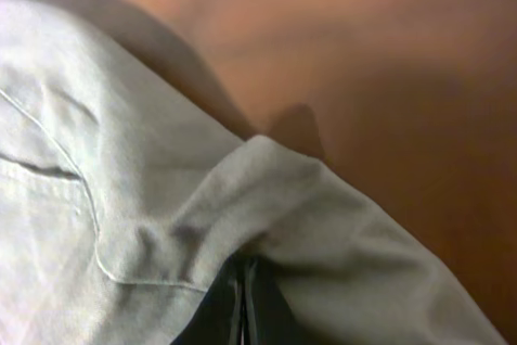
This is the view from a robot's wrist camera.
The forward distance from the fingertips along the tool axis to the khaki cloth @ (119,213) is 3 cm.
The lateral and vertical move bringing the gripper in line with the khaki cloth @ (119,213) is 4 cm to the left and 0 cm up.
